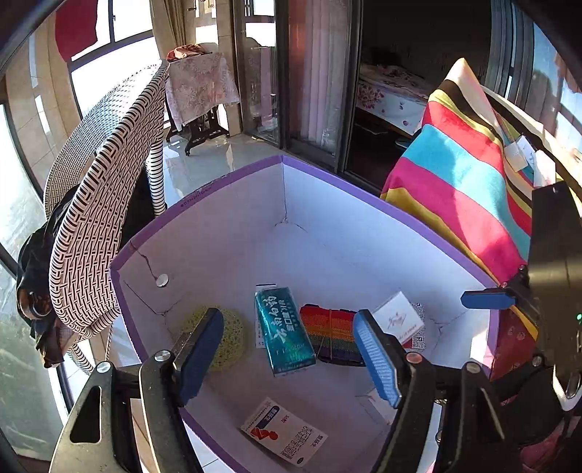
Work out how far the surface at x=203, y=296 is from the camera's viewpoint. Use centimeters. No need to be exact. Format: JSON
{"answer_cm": 26}

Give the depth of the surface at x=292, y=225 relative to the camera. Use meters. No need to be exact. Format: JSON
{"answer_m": 0.33}

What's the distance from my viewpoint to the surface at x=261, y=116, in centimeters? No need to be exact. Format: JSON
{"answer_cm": 142}

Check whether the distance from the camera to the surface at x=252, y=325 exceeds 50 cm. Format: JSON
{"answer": false}

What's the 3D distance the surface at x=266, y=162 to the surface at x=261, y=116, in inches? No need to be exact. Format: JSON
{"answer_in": 58}

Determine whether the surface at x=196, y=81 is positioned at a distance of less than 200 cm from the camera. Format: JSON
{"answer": true}

